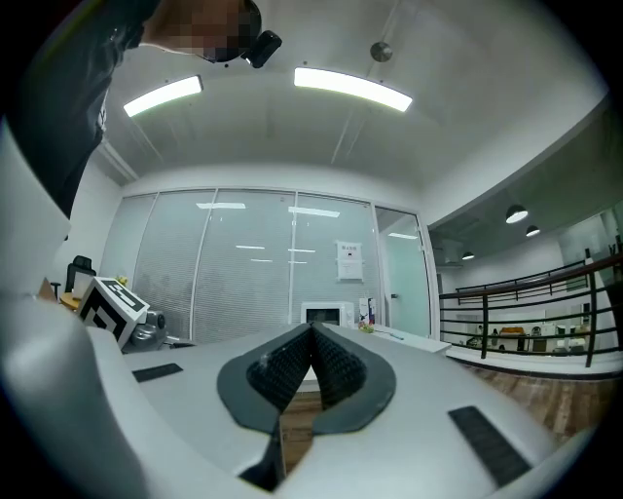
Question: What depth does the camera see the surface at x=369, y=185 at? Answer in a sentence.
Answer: Relative to the camera, the surface at x=369, y=185 sits at a depth of 2.11m.

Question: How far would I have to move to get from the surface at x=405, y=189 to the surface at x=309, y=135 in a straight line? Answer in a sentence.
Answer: The surface at x=405, y=189 and the surface at x=309, y=135 are 1.90m apart.

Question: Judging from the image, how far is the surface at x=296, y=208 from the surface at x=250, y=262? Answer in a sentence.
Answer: Between the surface at x=296, y=208 and the surface at x=250, y=262, the distance is 0.86m.

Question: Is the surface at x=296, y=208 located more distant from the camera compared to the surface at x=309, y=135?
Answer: No.

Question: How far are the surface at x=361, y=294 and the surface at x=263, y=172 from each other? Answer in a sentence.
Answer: The distance of the surface at x=361, y=294 from the surface at x=263, y=172 is about 2.07m.

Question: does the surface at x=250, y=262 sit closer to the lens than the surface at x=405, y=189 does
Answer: Yes.

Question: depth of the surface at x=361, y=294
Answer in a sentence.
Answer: Looking through the camera, the surface at x=361, y=294 is about 1.62m away.

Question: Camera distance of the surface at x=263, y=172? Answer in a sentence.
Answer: The estimated depth of the surface at x=263, y=172 from the camera is 1.88m.

